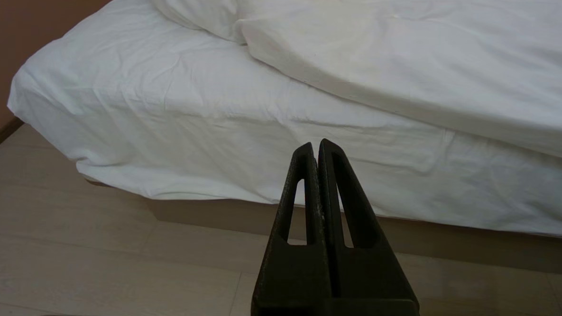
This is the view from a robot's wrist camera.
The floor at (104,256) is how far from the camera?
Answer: 97.8 cm.
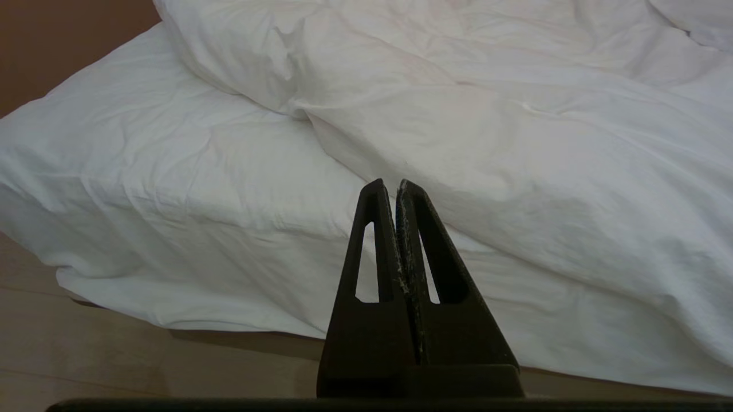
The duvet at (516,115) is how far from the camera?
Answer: 46.3 cm.
